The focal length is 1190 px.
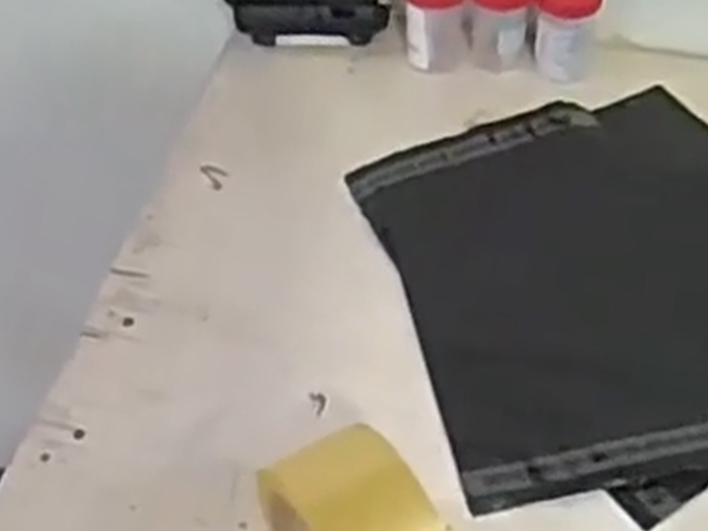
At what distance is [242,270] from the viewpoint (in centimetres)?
70.7

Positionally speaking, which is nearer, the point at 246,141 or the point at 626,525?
the point at 626,525

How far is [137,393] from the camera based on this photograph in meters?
0.65

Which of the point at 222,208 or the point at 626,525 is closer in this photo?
the point at 626,525

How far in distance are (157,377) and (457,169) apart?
23.8cm

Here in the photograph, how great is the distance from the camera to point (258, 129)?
0.80 metres

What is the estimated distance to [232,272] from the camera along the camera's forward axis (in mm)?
707

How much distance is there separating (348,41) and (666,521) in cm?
41.7

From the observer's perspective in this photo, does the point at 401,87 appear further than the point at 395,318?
Yes

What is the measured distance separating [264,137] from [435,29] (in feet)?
0.48

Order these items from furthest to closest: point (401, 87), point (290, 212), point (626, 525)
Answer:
1. point (401, 87)
2. point (290, 212)
3. point (626, 525)

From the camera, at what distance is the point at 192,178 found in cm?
76.8

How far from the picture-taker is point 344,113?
81.3 cm

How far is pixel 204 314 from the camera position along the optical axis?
26.81 inches

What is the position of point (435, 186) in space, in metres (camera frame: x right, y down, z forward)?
(0.052, -0.050, 0.760)

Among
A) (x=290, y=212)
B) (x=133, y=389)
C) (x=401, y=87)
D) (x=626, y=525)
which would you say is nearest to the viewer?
(x=626, y=525)

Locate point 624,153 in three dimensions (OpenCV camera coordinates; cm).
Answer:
(17.8, -7.4, 78.3)

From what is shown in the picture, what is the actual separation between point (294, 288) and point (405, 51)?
0.23 m

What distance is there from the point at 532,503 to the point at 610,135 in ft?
0.97

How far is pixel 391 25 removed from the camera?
2.817 ft

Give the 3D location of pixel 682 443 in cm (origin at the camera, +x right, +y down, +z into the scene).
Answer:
(17.1, 9.2, 61.1)

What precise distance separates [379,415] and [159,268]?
6.60 inches

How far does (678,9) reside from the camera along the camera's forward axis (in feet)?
2.76
